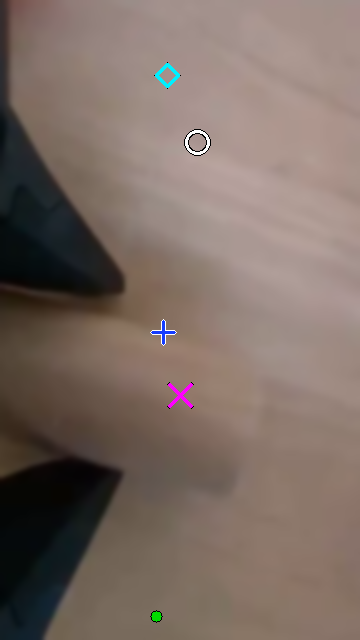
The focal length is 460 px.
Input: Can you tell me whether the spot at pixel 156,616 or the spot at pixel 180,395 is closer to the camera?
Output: Going with the spot at pixel 180,395.
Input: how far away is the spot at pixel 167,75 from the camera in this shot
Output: Approximately 105mm.
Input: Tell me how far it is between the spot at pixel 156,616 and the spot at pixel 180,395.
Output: ~68mm
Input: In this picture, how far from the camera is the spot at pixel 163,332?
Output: 110mm.
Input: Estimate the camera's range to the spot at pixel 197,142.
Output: The depth is 107mm.
